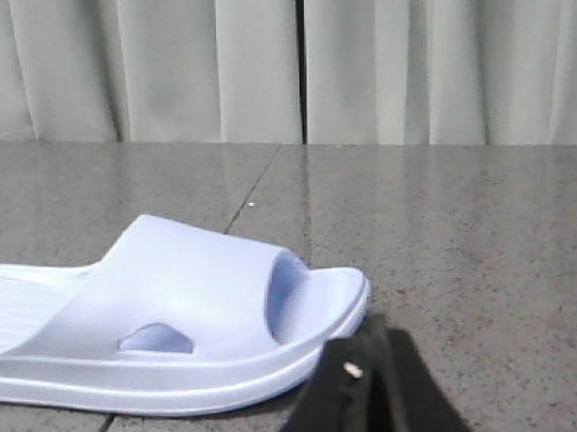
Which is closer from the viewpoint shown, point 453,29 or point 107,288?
point 107,288

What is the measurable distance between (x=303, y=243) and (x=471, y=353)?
175 millimetres

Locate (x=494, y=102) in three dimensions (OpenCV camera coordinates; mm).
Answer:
(212, -116, 722)

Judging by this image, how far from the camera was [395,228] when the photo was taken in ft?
1.677

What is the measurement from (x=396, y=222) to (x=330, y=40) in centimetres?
26.4

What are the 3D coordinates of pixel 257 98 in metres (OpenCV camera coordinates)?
(-0.032, -0.123, 0.756)

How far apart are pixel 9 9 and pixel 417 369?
2.497 ft

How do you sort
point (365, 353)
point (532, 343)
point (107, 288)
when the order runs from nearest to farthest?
1. point (365, 353)
2. point (107, 288)
3. point (532, 343)

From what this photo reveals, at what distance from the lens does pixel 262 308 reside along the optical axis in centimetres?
32.0

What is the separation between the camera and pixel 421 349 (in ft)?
1.153

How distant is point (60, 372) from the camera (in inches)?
12.43

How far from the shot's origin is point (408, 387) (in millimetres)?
93

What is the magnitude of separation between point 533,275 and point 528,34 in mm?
349

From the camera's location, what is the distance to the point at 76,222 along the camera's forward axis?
55.1cm

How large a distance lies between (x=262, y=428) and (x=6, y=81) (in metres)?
0.605

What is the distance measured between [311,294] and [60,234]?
23.9 centimetres

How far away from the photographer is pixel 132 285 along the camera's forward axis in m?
0.320

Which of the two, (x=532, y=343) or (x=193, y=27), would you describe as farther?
(x=193, y=27)

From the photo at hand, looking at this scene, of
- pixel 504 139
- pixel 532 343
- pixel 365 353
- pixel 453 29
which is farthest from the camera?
pixel 504 139

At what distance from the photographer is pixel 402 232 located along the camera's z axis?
19.85 inches

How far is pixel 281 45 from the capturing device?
729 mm

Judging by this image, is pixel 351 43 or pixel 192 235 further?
pixel 351 43

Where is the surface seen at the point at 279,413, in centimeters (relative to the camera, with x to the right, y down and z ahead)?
(-0.3, 8.4, 30.9)
